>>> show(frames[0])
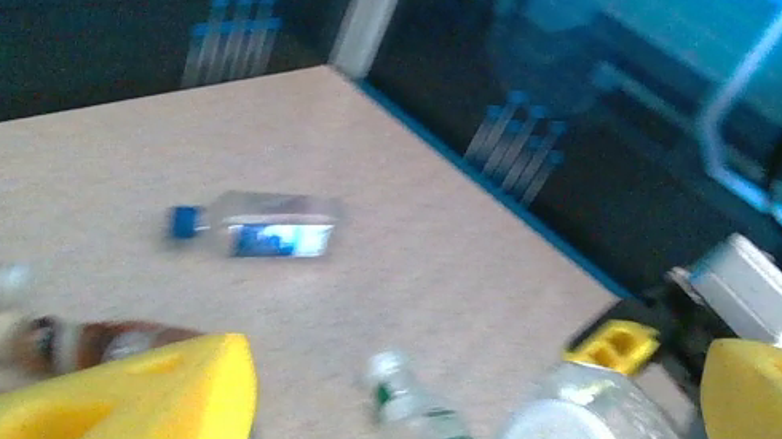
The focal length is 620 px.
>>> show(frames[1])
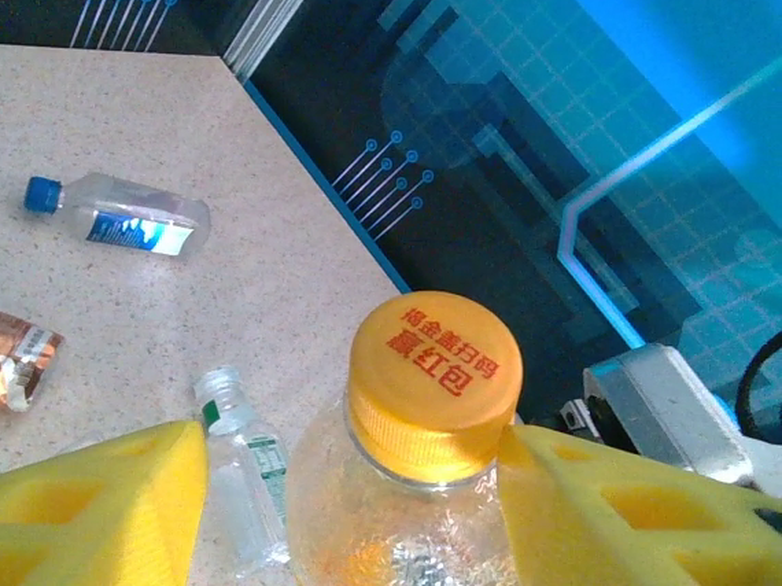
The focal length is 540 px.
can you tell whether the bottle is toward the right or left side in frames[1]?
left
